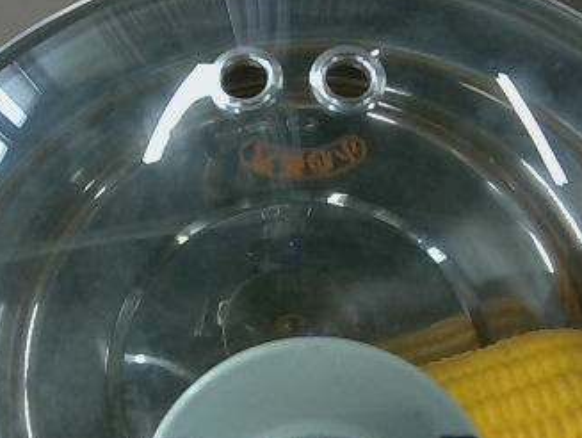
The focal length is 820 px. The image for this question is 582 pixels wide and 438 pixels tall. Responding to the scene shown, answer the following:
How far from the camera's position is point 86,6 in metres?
0.199

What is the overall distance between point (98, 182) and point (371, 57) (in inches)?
3.54

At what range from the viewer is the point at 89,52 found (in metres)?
0.210

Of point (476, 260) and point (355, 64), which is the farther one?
point (476, 260)

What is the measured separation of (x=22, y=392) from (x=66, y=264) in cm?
4.0

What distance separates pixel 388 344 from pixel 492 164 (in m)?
0.074

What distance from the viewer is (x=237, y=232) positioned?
28.5 centimetres

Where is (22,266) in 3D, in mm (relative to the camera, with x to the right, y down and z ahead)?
(-79, 14, 240)

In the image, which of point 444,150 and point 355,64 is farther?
point 444,150

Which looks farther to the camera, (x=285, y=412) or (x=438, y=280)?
(x=438, y=280)

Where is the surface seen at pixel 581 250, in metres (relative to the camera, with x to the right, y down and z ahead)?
(0.088, 0.009, 0.255)

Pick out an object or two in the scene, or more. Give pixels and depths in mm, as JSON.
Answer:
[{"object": "lid", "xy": [123, 250], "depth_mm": 270}]

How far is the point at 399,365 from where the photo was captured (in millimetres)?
160

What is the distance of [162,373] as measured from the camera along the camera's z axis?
0.936ft

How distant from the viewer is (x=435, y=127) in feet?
0.834

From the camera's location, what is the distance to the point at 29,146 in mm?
220

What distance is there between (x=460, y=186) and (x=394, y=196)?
0.023 metres

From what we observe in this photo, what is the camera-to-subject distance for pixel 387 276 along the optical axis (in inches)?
11.44
